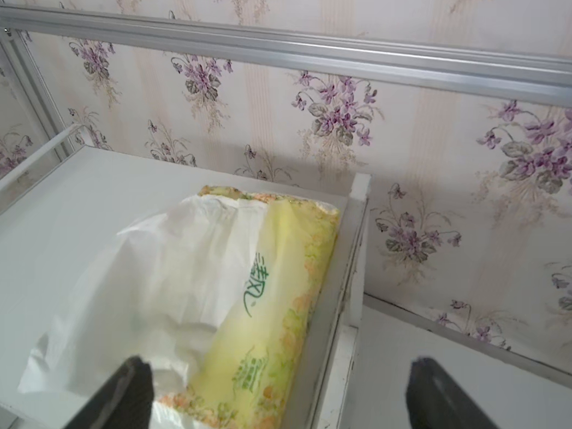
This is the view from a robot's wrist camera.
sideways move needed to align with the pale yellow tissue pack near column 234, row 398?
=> 1.6 centimeters left, more or less.
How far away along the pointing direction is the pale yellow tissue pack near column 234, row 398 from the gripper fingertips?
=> Close to 3.1 centimeters.
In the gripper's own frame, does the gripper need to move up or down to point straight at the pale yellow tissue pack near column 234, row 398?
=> It's down.
